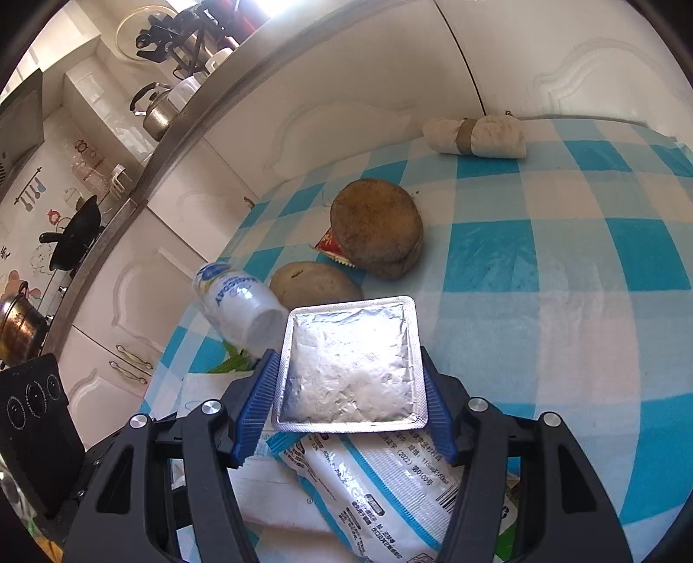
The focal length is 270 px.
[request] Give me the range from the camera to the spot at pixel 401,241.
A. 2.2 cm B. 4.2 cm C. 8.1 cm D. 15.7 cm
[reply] D
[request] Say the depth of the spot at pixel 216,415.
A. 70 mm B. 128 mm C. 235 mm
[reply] A
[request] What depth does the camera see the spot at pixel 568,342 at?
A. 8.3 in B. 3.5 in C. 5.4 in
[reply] B
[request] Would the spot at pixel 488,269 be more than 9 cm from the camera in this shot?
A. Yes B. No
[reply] A
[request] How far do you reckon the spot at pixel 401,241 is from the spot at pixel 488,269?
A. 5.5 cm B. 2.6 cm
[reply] A
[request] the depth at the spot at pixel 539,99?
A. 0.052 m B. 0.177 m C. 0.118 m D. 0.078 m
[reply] B
